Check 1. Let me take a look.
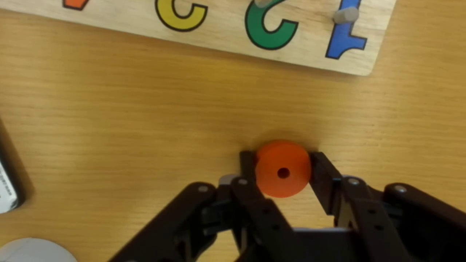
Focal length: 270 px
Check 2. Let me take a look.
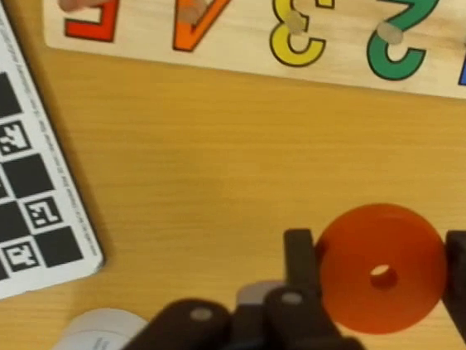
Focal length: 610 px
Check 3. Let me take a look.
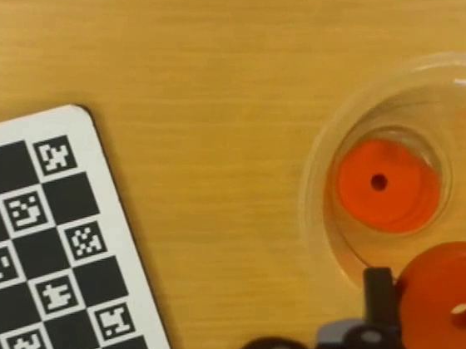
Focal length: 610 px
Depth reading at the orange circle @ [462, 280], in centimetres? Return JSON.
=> {"estimate_cm": 14.5}
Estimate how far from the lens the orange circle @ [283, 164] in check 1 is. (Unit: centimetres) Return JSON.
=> {"estimate_cm": 15.9}
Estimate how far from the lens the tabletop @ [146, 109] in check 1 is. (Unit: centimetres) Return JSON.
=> {"estimate_cm": 15.6}
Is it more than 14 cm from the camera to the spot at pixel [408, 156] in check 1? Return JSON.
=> {"estimate": true}
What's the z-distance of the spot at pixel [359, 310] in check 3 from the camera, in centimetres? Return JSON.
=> {"estimate_cm": 29.5}
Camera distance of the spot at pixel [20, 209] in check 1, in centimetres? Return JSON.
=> {"estimate_cm": 17.2}
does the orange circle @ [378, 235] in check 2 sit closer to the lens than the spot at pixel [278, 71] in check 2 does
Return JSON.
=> {"estimate": true}
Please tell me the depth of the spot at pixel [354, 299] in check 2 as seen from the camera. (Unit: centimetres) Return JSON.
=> {"estimate_cm": 16.1}
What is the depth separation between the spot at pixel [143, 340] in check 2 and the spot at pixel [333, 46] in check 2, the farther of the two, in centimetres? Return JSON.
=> {"estimate_cm": 16.0}
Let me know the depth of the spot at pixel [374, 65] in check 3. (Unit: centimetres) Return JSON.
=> {"estimate_cm": 28.5}
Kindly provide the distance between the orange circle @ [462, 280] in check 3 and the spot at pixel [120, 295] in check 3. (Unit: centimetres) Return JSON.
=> {"estimate_cm": 18.9}
